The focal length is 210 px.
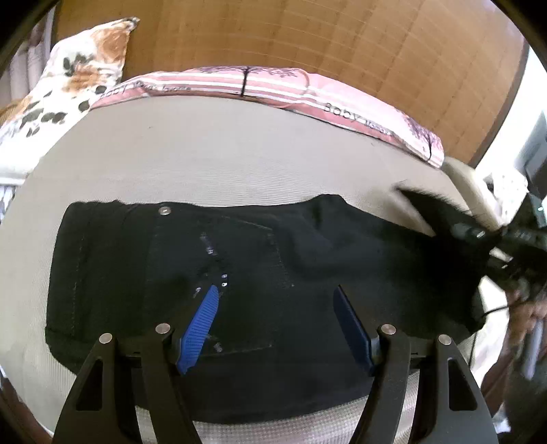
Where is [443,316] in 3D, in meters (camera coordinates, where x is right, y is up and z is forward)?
(0.240, -0.120, 0.208)

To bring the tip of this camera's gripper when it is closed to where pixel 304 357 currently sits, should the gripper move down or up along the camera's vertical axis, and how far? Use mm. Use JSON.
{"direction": "down", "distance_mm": 73}

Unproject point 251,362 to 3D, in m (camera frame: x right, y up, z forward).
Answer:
(-0.018, -0.104, 0.143)

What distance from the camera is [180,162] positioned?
0.857ft

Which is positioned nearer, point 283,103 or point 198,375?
point 198,375

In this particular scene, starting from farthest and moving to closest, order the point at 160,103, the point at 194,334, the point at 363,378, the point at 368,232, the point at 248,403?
1. the point at 160,103
2. the point at 368,232
3. the point at 363,378
4. the point at 248,403
5. the point at 194,334

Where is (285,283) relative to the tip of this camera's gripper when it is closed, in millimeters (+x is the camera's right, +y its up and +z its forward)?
(11, -13, 60)

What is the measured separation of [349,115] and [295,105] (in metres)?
0.13

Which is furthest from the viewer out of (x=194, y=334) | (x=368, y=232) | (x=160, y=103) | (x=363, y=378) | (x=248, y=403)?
(x=160, y=103)

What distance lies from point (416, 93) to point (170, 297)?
83.2 cm

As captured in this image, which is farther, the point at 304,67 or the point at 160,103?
the point at 304,67

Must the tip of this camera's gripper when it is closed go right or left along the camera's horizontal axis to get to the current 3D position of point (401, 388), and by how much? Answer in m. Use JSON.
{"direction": "right", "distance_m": 0.038}

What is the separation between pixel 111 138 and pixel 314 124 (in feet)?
1.36

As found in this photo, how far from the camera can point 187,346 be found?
0.221ft

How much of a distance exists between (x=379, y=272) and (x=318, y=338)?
11.7 cm

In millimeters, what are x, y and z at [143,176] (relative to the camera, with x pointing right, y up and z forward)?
(-173, 73, 233)

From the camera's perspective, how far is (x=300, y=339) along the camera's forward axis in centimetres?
16.5

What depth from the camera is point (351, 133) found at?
455mm

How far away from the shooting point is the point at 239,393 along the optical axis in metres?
0.12

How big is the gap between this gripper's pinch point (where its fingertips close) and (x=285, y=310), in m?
0.06

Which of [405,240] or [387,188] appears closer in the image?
[405,240]

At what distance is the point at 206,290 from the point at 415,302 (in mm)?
254

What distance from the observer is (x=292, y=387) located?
0.451 ft

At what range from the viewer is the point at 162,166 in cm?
25.1

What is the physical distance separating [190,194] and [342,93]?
0.42m

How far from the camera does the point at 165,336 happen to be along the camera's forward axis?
0.213 feet

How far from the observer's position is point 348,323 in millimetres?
87
